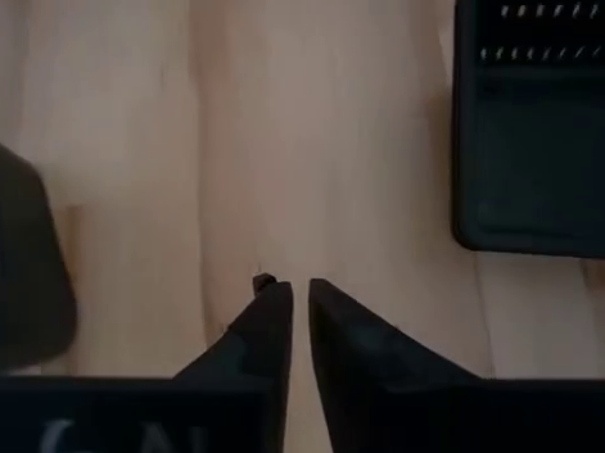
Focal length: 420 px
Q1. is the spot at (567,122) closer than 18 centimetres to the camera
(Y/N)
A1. N

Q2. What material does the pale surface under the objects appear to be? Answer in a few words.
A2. Light-coloured wood

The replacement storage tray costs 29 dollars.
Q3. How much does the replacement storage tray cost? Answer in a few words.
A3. 29 dollars

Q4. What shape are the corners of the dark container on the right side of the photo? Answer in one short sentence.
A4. The visible corner is rounded.

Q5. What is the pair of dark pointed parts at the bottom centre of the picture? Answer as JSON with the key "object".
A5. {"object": "gripper fingers"}

